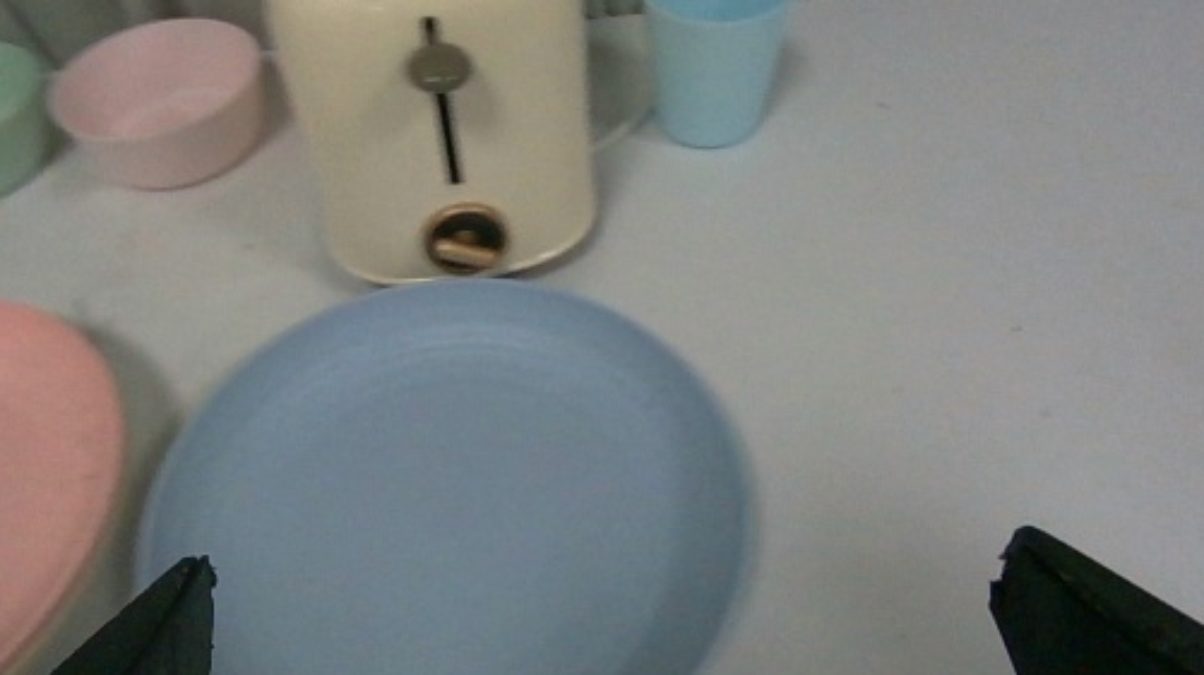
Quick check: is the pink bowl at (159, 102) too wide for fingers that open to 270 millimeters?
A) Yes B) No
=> B)
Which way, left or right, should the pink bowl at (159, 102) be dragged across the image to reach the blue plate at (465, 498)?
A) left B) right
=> B)
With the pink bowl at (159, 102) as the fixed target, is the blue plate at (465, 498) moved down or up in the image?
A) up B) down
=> A)
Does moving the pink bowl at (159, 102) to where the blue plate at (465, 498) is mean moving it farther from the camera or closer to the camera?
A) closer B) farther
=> A)
